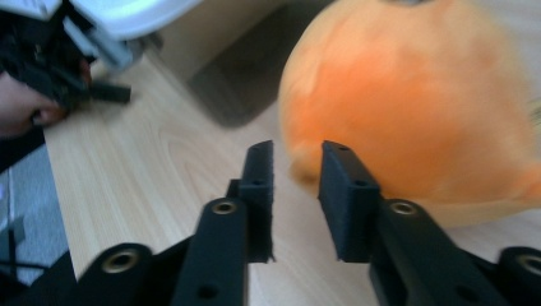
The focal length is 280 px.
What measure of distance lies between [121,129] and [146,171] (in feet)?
0.281

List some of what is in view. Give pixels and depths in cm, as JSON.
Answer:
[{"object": "plush", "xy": [414, 107], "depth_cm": 13.2}]

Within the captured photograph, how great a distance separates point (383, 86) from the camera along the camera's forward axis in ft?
0.448

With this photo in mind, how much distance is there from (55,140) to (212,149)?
24.0 cm

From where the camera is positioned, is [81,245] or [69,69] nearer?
[81,245]

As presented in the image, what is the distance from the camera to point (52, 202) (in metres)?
1.285

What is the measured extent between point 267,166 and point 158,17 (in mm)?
128

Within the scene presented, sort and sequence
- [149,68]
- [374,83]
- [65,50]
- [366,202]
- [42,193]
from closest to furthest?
[366,202]
[374,83]
[65,50]
[149,68]
[42,193]

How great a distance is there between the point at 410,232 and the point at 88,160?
1.111 feet

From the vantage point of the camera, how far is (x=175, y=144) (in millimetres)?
278

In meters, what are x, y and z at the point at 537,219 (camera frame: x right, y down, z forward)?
(0.148, 0.037, 0.153)

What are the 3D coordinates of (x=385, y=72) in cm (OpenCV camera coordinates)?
(5.7, -4.0, 13.6)

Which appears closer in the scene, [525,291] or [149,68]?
[525,291]

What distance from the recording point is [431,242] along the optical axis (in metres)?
0.059

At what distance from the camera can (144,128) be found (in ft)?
1.014

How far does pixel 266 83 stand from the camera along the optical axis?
28.6 cm

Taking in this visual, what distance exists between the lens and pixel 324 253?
6.96 inches

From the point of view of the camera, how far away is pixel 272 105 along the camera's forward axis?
0.266 m
